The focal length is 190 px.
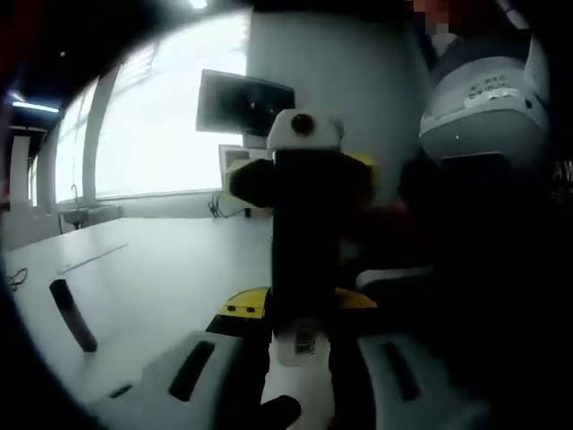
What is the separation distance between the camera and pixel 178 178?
1.207 metres

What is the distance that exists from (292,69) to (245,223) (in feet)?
3.545

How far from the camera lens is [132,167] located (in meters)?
1.181

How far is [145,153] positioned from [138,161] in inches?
4.32

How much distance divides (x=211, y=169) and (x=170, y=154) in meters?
0.400

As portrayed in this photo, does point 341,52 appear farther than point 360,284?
Yes

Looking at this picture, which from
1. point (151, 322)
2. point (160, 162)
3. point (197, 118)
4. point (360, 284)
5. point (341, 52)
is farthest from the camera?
point (160, 162)

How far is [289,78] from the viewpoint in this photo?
1072 millimetres

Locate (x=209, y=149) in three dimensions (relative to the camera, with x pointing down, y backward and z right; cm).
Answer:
(-40.0, -118.1, -58.4)

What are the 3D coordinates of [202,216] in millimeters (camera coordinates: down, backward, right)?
(68, -1238, -643)

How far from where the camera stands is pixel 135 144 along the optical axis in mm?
1156

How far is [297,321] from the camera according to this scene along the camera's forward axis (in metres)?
0.089

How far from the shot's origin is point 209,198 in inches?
48.15

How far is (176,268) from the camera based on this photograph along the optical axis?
0.324m

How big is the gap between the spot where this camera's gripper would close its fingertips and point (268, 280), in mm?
196

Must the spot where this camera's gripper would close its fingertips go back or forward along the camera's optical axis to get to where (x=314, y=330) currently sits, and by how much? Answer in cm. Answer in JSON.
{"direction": "back", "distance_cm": 3.6}

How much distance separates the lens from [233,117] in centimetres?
85.6

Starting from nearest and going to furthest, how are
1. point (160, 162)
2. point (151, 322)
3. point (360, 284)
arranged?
point (151, 322)
point (360, 284)
point (160, 162)

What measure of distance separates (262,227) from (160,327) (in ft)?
1.768

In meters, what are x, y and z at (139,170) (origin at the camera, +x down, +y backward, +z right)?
(-0.306, -1.188, -1.304)

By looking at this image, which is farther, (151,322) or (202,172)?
(202,172)

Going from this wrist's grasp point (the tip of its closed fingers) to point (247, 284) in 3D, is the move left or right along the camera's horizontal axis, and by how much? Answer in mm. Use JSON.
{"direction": "left", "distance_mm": 73}

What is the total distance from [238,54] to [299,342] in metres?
1.671

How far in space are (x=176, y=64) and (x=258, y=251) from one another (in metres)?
1.779

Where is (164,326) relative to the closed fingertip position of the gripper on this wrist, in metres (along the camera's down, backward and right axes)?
(0.101, -0.037, -0.160)

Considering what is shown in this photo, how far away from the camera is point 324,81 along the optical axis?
41.65 inches

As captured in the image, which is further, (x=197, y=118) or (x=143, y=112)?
(x=143, y=112)
